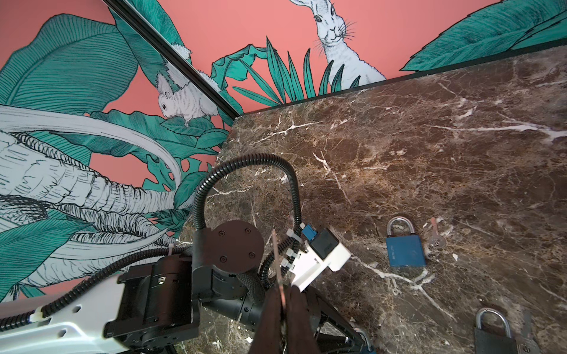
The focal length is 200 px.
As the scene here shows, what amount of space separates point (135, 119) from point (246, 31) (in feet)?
1.440

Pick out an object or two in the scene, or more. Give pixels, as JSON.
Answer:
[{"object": "key", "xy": [276, 257]}]

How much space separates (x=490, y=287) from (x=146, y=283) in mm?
394

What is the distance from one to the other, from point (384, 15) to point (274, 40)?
258mm

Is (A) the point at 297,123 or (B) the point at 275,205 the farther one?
(A) the point at 297,123

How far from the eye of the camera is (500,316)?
21.7 centimetres

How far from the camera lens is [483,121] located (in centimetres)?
30.8

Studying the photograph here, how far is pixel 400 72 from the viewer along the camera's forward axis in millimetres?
459

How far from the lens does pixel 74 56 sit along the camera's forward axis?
1.761 ft

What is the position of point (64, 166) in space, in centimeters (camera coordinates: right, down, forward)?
(-58.8, -4.5, 53.8)

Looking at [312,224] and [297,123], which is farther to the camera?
[297,123]

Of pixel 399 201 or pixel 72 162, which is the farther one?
pixel 72 162

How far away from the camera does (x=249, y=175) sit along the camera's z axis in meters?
0.615

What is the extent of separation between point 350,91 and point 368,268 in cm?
40.0

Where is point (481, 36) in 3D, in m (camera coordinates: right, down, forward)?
(0.351, -0.242, 0.349)

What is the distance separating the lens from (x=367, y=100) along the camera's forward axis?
46.4cm

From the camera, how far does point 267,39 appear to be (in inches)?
20.52

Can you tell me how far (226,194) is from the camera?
2.126 feet
